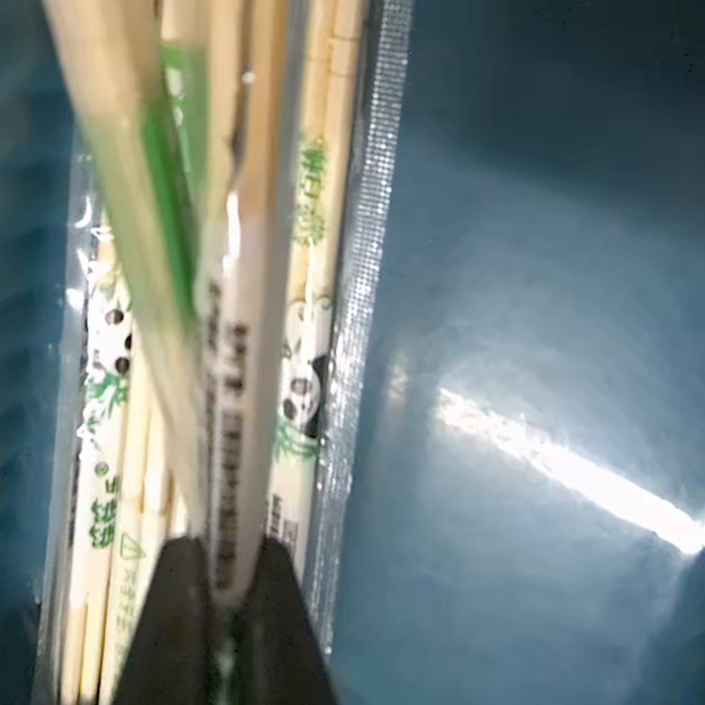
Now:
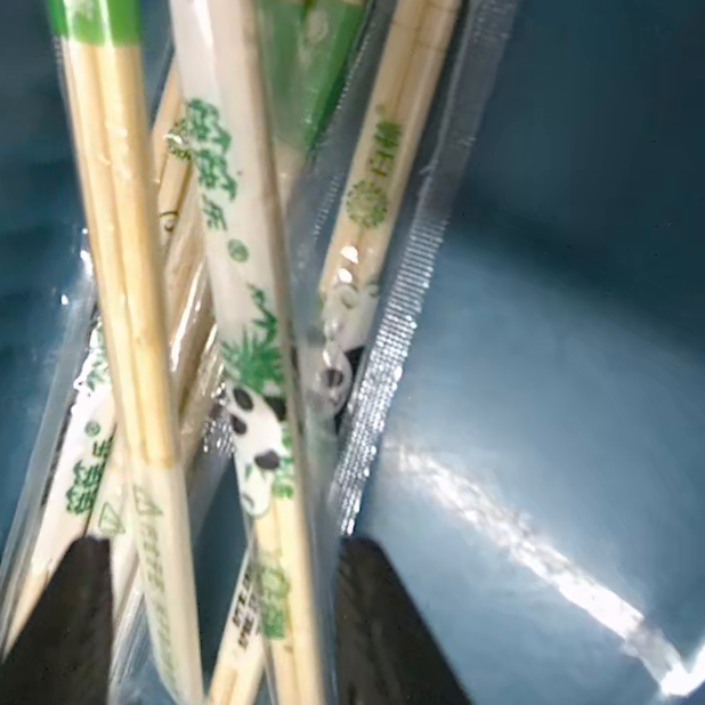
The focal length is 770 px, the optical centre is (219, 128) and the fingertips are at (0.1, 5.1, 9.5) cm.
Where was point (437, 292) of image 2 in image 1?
[388, 275]
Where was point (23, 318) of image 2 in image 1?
[25, 376]
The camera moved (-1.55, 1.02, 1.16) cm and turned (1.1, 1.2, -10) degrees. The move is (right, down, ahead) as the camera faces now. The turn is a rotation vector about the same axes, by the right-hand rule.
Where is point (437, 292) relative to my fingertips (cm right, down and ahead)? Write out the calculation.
In image 1: (388, 275)
Lens distortion: small
With the camera's turn undone = (388, 275) rotated by (-1.1, -1.2, 10) degrees = (343, 315)
Parallax in x = 343 - 437 = -94 px
Pixels from centre = 343 - 219 = 124 px
Depth = (focal length * move right - pixels from centre * move ahead) / parallax = (770 * (-1.55) - 124 * 1.16) / (-94) = (-1193.5 - 143.84) / (-94) = -1337.34 / (-94) = 14.2 cm
Right of the camera ≈ 4.0 cm
Down from the camera ≈ 2.8 cm
From the fingertips = (right, down, depth) - fingertips = (4.0, 2.8, 14.2) - (0.1, 5.1, 9.5) = (3.9, -2.3, 4.7) cm
Between the fingers? no
